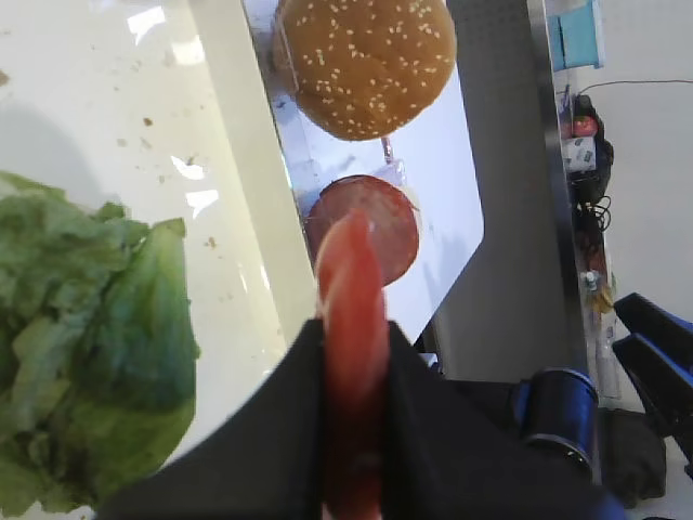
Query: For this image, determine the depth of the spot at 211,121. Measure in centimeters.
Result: 26.0 cm
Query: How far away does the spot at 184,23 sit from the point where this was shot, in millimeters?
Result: 250 mm
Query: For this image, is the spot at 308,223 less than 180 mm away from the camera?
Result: no
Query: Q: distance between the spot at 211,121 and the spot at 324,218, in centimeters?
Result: 7.8 cm
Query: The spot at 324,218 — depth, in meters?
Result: 0.294 m
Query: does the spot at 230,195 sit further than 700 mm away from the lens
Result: no
